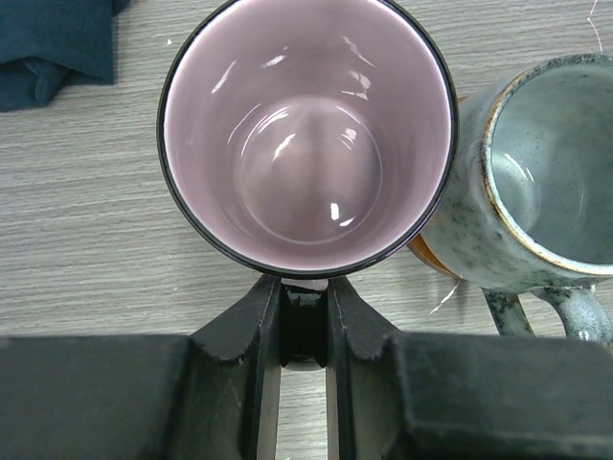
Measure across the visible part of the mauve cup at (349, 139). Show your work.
Physical span ~ 8.5 cm
Edge pixels: (158, 139), (455, 139)
Span in the image = 455 - 158 = 297 px
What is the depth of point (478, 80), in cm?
23.1
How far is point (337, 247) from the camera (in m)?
0.134
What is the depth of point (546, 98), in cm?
16.6
